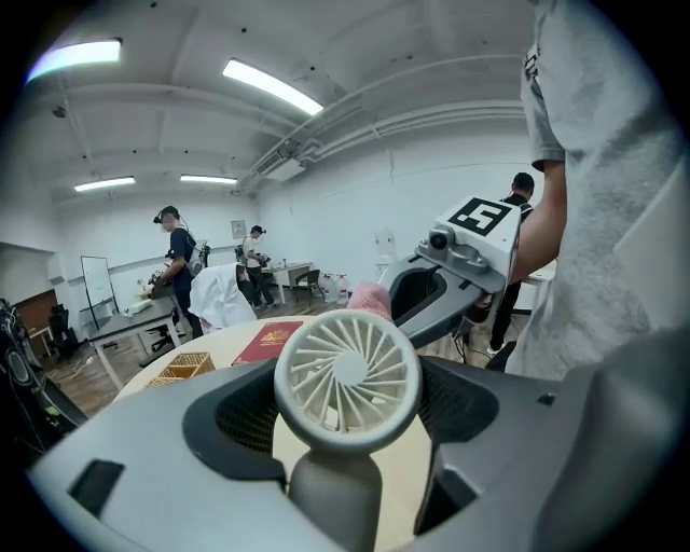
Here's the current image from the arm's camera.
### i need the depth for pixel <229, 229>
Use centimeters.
Pixel <229, 229> sits about 397.2 cm away.

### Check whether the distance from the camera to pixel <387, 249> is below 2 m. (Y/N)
N

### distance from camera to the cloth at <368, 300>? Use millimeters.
It's 113 mm away.

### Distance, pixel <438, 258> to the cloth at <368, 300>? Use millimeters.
It comes to 105 mm.

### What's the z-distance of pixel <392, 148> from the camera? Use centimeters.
Depth: 227.4 cm.

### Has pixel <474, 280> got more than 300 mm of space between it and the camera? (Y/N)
N

